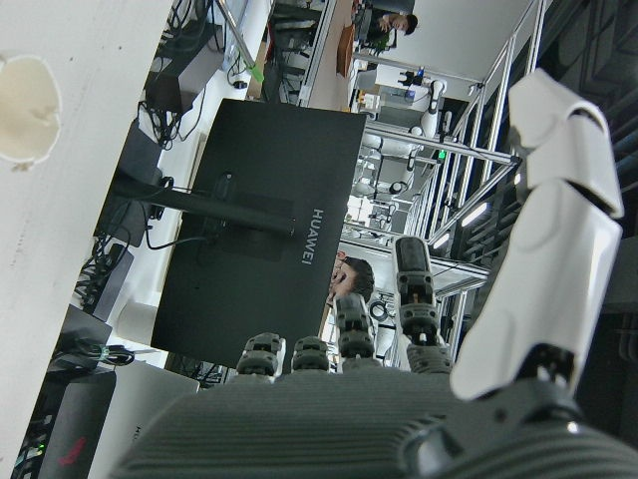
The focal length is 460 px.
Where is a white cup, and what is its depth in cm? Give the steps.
Location: (27, 109)
Opposite edges: (30, 55), (30, 168)
Size in the image = 168 - 55 = 113 px
Actual size ≈ 8.5 cm
Depth = focal length * actual size / size in the image = 460 * 8.5 / 113 = 34.6 cm
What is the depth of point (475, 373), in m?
0.093
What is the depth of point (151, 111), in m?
0.858
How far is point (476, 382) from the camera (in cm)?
9.2
